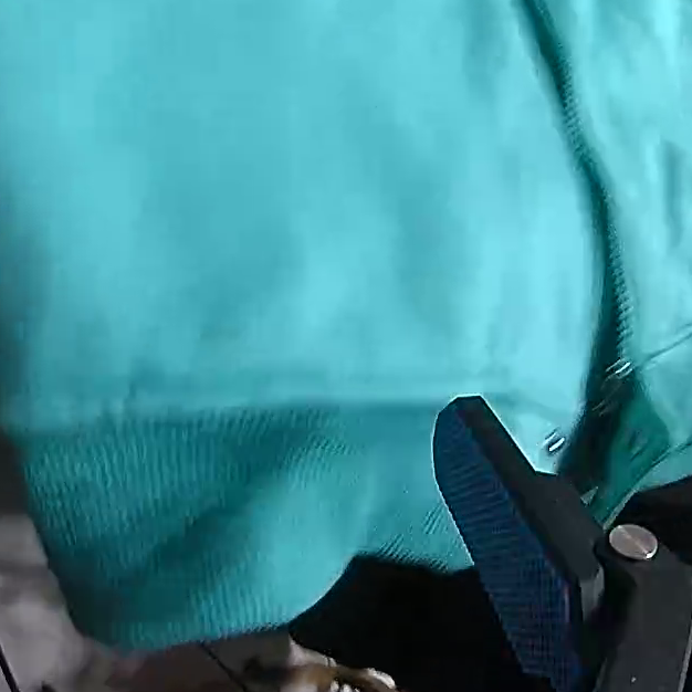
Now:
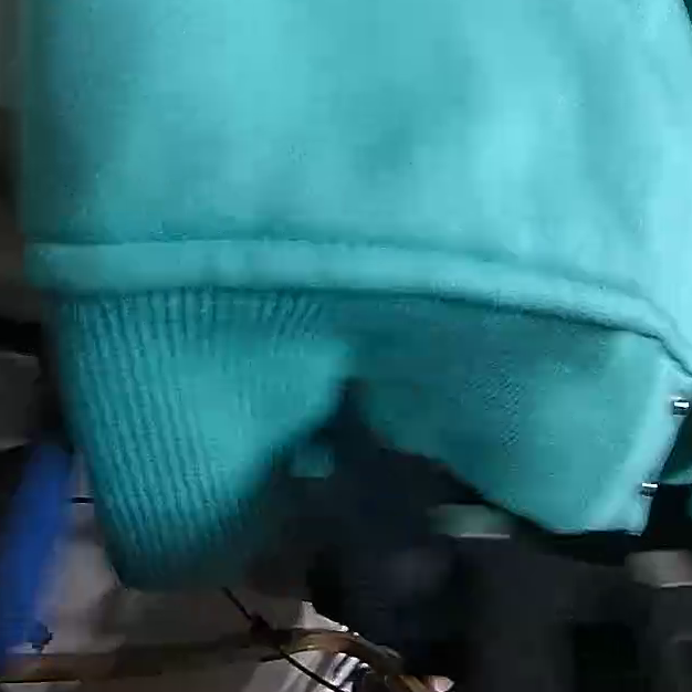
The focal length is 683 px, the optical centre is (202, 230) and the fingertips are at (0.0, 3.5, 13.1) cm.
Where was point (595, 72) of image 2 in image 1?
[456, 170]
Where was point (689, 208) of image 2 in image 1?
[547, 278]
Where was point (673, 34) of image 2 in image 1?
[535, 115]
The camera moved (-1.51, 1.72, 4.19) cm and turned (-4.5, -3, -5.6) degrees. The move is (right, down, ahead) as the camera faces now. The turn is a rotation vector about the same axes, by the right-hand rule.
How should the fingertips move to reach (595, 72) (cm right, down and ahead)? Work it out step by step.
Match in image 1: (456, 170)
Lens distortion: too large to triangulate
Estimated depth ≈ 14.0 cm
Right of the camera ≈ 9.3 cm
Down from the camera ≈ -3.8 cm
Offset = (right, down, depth) - fingertips = (9.3, -3.8, 14.0) - (0.0, 3.5, 13.1) = (9.3, -7.3, 0.9) cm
Between the fingers? no
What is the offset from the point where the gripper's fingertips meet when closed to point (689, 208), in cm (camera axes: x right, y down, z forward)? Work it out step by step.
Match in image 1: (547, 278)
Lens distortion: too large to triangulate
Estimated depth ≈ 14.6 cm
Right of the camera ≈ 12.8 cm
Down from the camera ≈ -0.6 cm
Offset = (right, down, depth) - fingertips = (12.8, -0.6, 14.6) - (0.0, 3.5, 13.1) = (12.8, -4.1, 1.5) cm
Between the fingers? no
